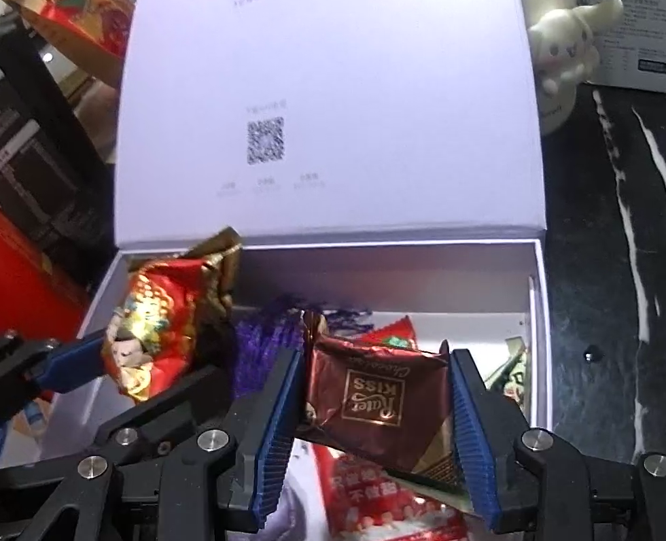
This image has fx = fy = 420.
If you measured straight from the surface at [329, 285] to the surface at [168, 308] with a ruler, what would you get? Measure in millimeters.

73 millimeters

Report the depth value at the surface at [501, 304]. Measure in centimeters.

17.3 centimeters

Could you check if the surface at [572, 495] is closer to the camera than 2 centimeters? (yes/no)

no

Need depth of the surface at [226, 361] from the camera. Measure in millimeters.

182 millimeters

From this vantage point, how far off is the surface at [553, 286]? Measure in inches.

7.2 inches

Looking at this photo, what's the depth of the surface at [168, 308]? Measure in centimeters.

15.0 centimeters

